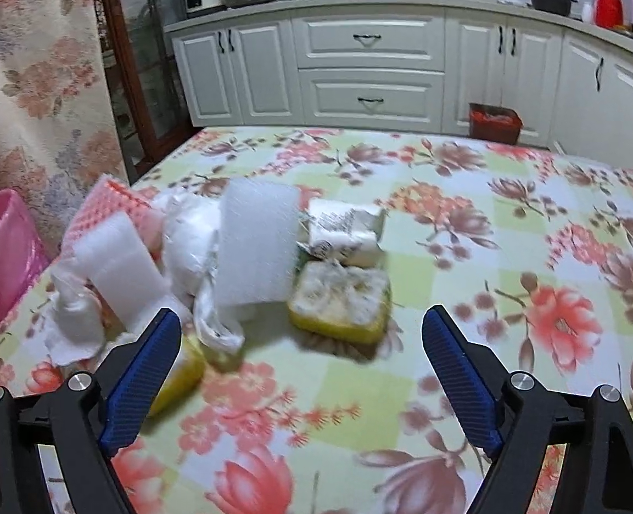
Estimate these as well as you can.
The image puts the white foam block at 257,240 at a depth of 0.225 meters.
Between the small red bin at 493,122 and the printed white wrapper at 345,235, the distance is 1.362 meters.
The distance from the white foam block at 257,240 to the point at 127,264 is 0.104 meters.
The printed white wrapper at 345,235 is at a depth of 0.247 meters.
From the viewpoint of this photo, the point at 268,477 is 0.167 meters away.
Out of the point at 452,18 and the point at 80,321, the one further from the camera is the point at 452,18.
The camera is separated from the small red bin at 493,122 by 1.241 meters.
The point at 127,264 is at a depth of 0.227 meters.
